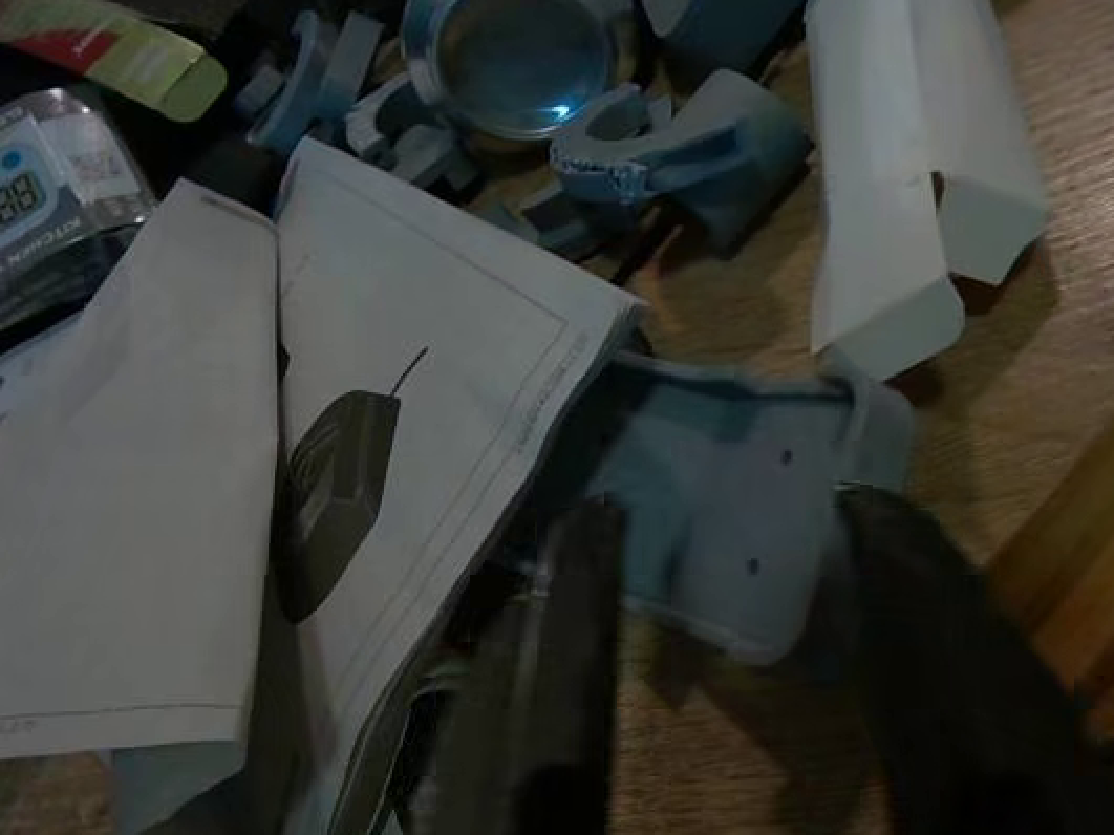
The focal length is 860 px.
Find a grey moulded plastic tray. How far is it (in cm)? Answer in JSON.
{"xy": [724, 464], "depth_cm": 14.1}
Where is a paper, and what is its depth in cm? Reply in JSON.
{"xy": [137, 447], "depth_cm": 16.9}
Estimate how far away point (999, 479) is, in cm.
13.0
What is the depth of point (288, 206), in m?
0.270
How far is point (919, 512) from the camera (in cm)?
10.4
